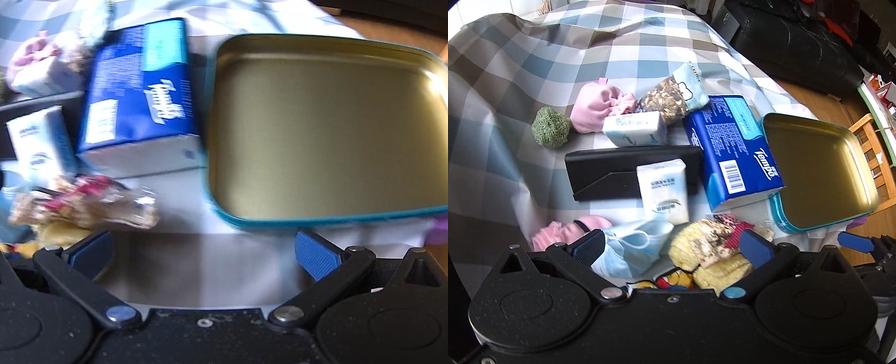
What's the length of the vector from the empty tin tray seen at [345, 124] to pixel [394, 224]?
Approximately 5 inches
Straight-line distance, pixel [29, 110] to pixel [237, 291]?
Approximately 10 inches
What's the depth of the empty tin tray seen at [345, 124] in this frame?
Approximately 11 inches
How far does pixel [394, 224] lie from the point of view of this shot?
Approximately 10 inches
